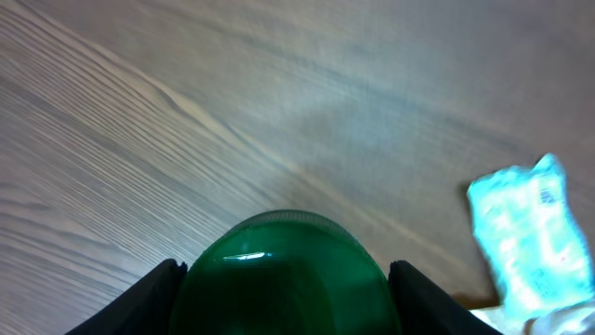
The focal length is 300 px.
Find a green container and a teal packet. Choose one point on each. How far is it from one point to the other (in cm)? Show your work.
Green container: pixel (285, 278), depth ≈ 7.8 cm
Teal packet: pixel (527, 233), depth ≈ 24.9 cm
Difference across the image ≈ 19.8 cm
Depth difference = 24.9 − 7.8 = 17.1 cm
Distance = √(difference across the image² + depth difference²) = √(19.8² + 17.1²) = 26.2 cm
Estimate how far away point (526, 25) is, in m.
0.257
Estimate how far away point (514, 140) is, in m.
0.265
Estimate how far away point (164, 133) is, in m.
0.284
